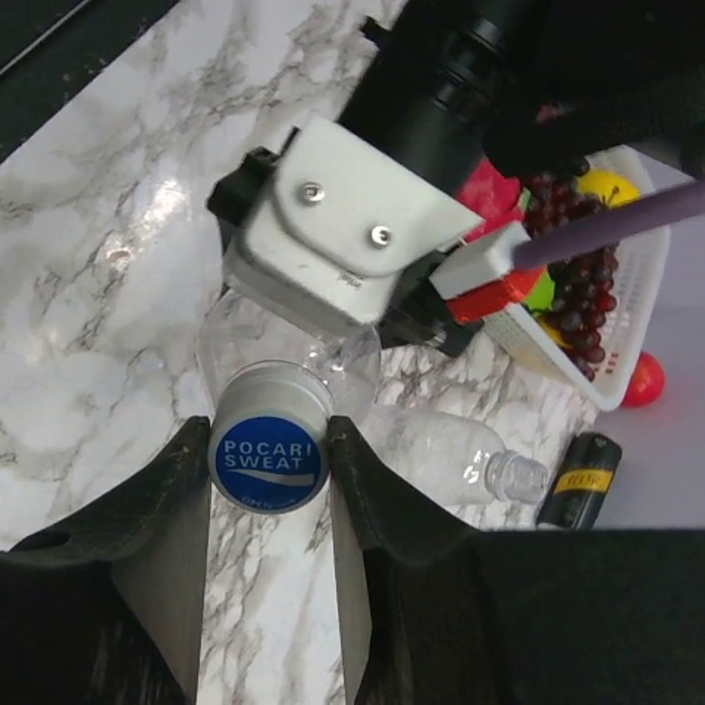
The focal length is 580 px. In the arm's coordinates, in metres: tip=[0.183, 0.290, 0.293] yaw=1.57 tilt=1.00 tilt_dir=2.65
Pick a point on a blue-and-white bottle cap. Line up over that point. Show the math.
Blue-and-white bottle cap: at (268, 461)
Where the gripper would land: (32, 375)
Gap right in the image ≈ -0.010 m (as if seen from straight overhead; perspective puts the point's pixel right of the landing spot)
Gap up in the image ≈ -0.004 m
Image right, in the arm's axes = (cos(yaw), sin(yaw)) = (cos(1.57), sin(1.57)) = (0.001, 1.000)
Image up, in the arm's axes = (-sin(yaw), cos(yaw)) = (-1.000, 0.001)
Move = gap right × image right + gap up × image up = -0.010 × (0.001, 1.000) + (-0.004) × (-1.000, 0.001) = (0.004, -0.010) m
Goal = tip + move = (0.183, 0.290) + (0.004, -0.010) = (0.187, 0.280) m
Distance to move = √(0.004² + (-0.010)²) = 0.011 m
Lined up before moving (within 0.02 m)? 0.011 < 0.02, so yes
